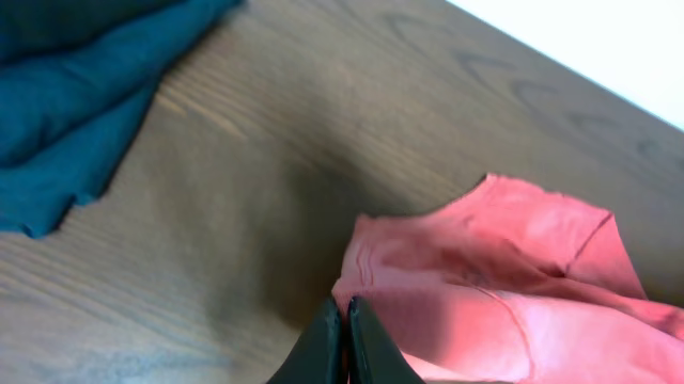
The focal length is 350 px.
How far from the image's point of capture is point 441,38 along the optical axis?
1.570ft

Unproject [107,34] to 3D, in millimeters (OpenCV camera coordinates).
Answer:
(-179, -119, 258)

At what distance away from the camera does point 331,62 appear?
0.402m

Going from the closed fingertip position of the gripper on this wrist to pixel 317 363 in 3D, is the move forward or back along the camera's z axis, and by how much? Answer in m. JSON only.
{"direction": "back", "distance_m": 0.035}

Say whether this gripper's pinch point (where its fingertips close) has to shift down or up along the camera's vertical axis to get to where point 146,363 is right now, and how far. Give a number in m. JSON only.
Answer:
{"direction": "down", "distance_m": 0.090}

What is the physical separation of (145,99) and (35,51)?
7.7 centimetres

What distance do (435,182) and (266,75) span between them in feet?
0.712

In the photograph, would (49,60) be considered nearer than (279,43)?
Yes

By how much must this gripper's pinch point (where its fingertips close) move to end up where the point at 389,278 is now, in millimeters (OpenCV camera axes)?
(40, 43, 211)

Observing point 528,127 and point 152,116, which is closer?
point 152,116

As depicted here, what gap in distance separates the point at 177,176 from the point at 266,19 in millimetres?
213

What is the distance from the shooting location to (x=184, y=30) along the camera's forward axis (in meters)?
0.298

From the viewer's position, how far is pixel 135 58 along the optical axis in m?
0.267

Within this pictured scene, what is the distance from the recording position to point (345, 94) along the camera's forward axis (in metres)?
0.391

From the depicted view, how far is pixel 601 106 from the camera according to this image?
546mm

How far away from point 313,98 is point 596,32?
17.27 inches

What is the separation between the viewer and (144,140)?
0.991 ft

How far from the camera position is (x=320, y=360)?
0.061 m

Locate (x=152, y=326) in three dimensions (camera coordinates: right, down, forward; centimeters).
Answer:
(-14.4, 10.0, 25.6)

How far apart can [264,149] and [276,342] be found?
0.174 meters

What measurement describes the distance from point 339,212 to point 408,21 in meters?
0.299

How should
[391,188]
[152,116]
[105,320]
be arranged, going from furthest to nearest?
[391,188], [152,116], [105,320]

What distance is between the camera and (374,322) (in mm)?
76

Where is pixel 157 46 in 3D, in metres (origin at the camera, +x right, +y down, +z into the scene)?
(-0.153, -0.119, 0.280)

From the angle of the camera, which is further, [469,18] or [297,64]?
[469,18]

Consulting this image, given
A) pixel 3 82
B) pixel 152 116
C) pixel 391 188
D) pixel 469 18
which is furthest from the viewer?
pixel 469 18

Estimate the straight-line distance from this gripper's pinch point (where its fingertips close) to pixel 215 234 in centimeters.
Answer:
22.7
